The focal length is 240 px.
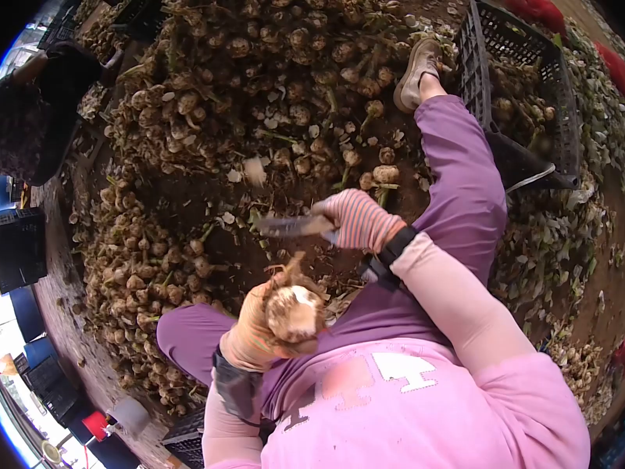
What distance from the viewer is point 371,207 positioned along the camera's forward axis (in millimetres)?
330

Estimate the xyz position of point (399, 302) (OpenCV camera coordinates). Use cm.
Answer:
(13.4, 10.5, 34.4)

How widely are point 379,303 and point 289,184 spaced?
381mm

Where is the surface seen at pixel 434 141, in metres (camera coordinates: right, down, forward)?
(0.218, -0.170, 0.370)

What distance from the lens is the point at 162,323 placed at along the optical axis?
377mm

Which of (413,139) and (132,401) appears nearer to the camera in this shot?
(413,139)

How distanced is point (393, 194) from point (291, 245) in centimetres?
29.4

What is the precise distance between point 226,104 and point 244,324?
49.2 cm

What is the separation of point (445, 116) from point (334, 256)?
421 millimetres

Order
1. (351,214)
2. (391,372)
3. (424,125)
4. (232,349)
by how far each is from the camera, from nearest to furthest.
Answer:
(391,372) → (232,349) → (351,214) → (424,125)

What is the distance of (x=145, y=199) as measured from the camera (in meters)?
0.674

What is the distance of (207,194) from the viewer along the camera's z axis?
25.69 inches

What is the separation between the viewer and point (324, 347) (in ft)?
1.073

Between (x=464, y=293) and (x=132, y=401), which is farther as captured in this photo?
(x=132, y=401)

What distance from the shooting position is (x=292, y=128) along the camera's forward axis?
584mm

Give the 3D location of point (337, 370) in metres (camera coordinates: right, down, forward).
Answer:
(0.028, 0.158, 0.246)

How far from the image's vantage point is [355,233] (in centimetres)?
32.6

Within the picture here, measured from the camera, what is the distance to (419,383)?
17.7 centimetres

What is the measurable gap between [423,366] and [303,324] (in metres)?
0.139

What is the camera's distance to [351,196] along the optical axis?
1.079 ft

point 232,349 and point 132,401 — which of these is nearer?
point 232,349

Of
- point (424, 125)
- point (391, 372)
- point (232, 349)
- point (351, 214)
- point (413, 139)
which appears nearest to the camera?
point (391, 372)

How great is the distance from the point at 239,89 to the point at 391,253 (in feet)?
1.655
